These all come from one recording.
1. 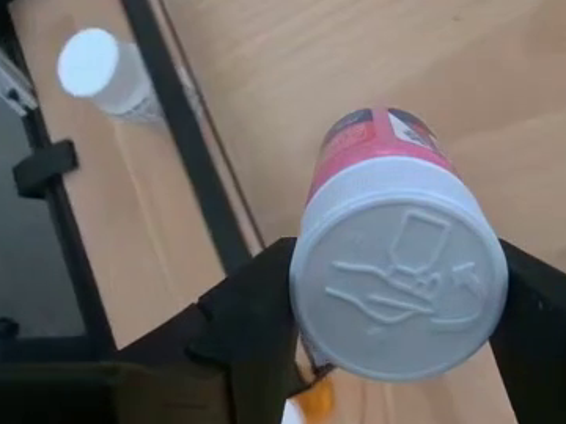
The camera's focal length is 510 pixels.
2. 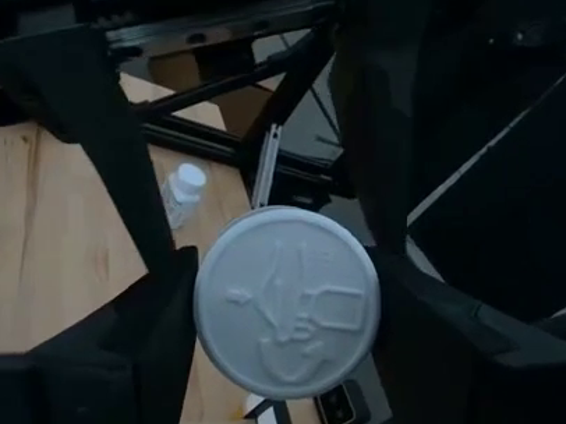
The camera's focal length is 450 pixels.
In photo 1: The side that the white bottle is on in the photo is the left.
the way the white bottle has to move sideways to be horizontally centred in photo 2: right.
